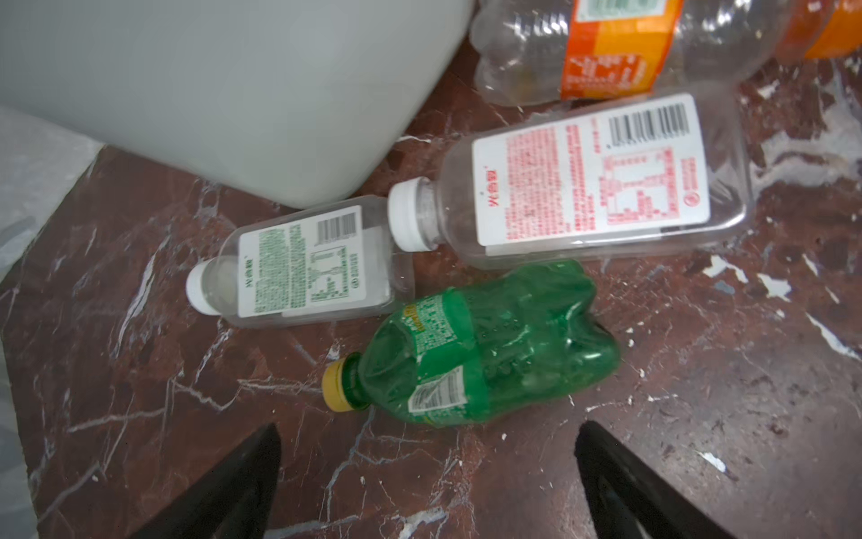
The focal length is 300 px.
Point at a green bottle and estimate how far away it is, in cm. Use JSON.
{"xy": [494, 349], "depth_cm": 13.9}
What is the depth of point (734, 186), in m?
0.117
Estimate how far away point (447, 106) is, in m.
0.210
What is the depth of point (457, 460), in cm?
18.1
